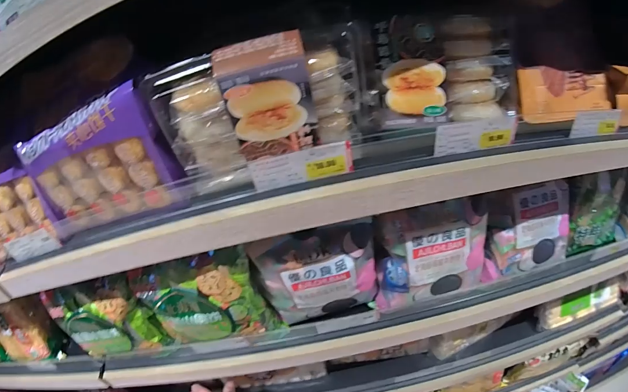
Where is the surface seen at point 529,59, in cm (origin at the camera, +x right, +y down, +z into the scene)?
(23.5, -16.1, 32.5)

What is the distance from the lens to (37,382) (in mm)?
550

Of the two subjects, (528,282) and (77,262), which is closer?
(77,262)

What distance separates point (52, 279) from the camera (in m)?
0.36

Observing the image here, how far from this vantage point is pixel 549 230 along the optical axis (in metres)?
0.46

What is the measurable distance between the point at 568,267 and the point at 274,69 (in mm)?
574

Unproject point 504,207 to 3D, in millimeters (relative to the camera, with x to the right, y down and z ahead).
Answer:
(274, 9, 465)

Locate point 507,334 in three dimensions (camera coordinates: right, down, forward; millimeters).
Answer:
(460, 313, 704)

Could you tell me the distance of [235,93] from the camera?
0.901 feet

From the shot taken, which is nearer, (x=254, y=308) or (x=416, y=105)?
(x=416, y=105)

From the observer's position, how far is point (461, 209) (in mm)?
425

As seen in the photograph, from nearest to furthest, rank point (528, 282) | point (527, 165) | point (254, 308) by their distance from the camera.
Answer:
1. point (527, 165)
2. point (254, 308)
3. point (528, 282)

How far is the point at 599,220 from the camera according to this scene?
48.7cm

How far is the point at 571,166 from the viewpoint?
33.6 centimetres

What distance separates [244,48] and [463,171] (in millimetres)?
234

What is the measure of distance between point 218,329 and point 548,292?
1.735ft

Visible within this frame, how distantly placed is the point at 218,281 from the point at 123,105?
0.23 meters

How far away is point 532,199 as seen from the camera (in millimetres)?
447

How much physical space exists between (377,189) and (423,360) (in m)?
0.55

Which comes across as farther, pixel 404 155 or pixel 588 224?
pixel 588 224

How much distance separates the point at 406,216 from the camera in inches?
16.89

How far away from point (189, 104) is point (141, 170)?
9.0cm

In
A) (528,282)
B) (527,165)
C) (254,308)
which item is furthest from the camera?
(528,282)
